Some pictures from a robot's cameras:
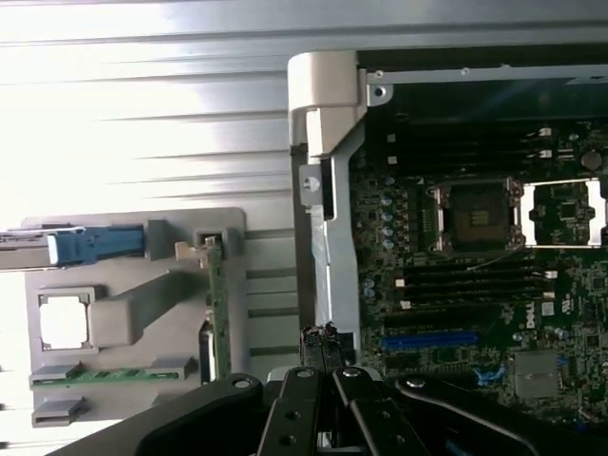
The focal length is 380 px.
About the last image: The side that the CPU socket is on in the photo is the right.
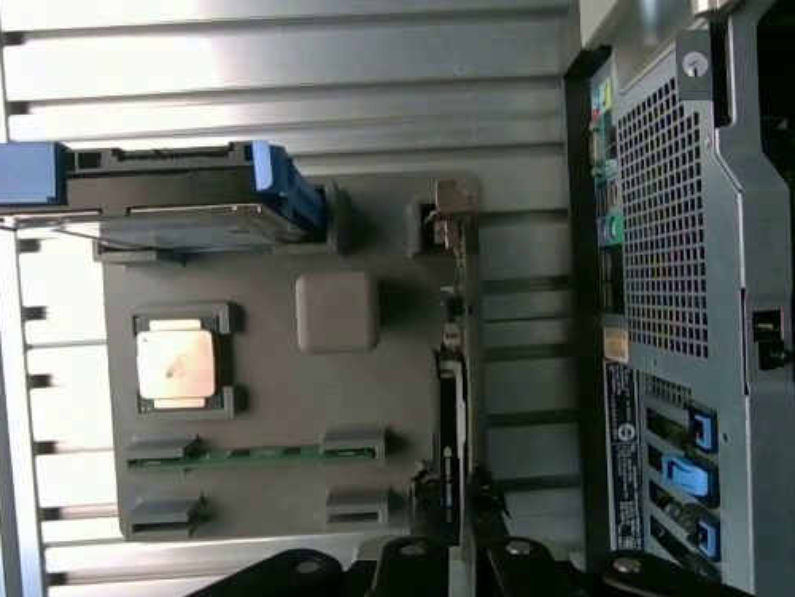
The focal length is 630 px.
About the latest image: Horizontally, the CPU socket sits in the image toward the left.
